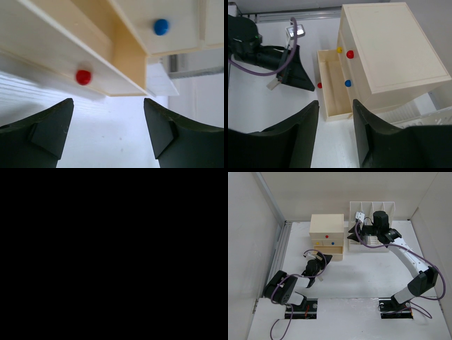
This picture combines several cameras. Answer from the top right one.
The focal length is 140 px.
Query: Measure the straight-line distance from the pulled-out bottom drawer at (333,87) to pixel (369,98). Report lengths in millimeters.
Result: about 242 millimeters
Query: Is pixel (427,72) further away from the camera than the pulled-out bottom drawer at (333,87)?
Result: no
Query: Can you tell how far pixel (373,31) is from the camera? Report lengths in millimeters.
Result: about 297 millimeters
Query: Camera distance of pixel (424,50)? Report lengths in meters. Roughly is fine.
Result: about 0.29 meters
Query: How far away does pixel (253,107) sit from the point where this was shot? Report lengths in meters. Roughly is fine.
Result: about 0.43 meters
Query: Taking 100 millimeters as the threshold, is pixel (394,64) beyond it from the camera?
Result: yes
